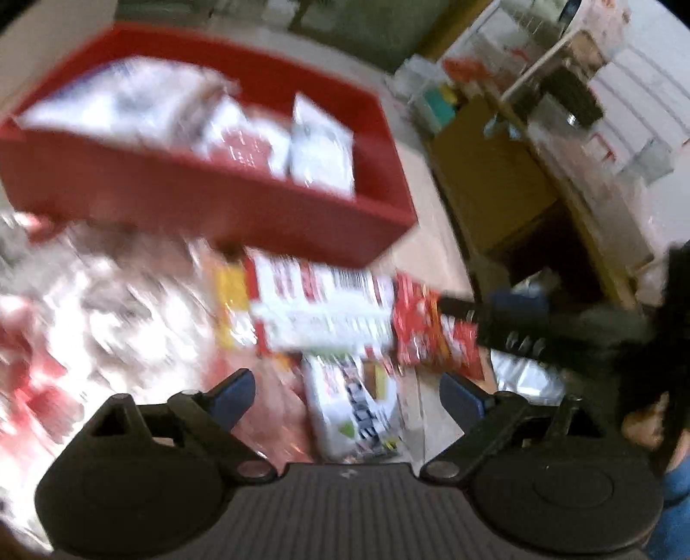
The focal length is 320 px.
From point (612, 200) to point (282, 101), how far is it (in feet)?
1.869

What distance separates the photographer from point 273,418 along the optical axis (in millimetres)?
170

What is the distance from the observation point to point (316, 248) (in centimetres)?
21.7

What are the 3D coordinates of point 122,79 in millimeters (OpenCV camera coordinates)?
(-124, -123, 113)

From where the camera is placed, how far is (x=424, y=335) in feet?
0.794

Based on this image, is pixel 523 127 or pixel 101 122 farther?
pixel 523 127

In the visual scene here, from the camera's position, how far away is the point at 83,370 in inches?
5.14

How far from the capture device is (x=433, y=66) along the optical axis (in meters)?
1.252

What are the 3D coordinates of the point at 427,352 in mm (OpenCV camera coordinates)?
(61, 39, 239)

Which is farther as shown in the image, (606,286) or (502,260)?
(502,260)

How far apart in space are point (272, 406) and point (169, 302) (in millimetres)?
86

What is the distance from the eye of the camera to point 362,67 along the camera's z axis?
1.399 m

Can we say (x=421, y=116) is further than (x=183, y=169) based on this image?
Yes

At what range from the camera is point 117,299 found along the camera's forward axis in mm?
156

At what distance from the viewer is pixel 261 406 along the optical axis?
17.1 centimetres

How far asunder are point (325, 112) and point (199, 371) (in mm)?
275

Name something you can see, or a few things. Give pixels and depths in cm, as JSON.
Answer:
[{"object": "white packet", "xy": [354, 409], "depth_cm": 19.0}, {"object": "red candy bag", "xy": [431, 332], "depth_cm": 24.7}]

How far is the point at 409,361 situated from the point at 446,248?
0.579ft
